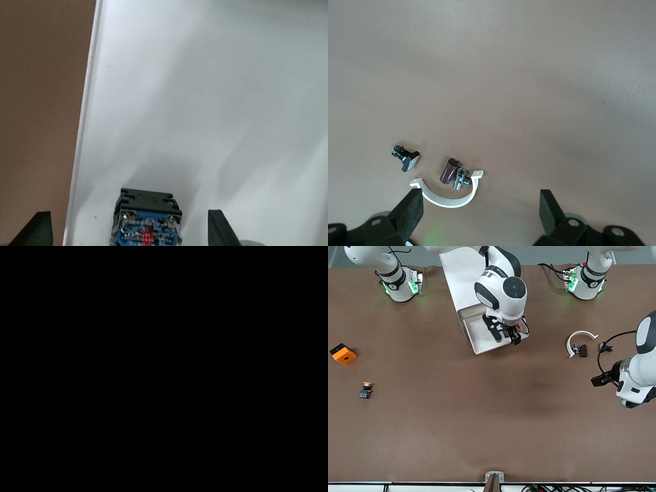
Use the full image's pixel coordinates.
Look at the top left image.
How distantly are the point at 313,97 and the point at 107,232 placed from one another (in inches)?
6.09

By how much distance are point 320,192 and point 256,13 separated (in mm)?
124

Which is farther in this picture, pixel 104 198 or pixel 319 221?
pixel 319 221

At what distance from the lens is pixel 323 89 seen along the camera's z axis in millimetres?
171

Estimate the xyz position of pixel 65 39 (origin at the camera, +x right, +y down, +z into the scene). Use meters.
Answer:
(-0.106, -0.091, 0.278)

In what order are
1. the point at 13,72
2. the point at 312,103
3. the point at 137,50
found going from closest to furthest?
the point at 137,50 < the point at 312,103 < the point at 13,72

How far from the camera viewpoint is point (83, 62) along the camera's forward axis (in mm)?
285

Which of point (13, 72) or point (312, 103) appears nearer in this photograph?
point (312, 103)

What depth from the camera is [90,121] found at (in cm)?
15.4

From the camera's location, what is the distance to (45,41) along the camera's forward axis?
0.902 ft

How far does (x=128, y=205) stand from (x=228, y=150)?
0.231 ft

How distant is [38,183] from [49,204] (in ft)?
0.096

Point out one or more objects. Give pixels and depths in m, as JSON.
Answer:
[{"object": "button", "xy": [146, 238], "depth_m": 0.138}]

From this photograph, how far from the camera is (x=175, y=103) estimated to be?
0.522ft

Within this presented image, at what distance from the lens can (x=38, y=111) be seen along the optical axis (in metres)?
0.287

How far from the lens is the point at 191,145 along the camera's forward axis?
0.165m

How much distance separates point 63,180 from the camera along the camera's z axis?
0.304 metres

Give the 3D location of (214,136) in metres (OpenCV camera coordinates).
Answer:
(0.031, 0.008, 0.166)
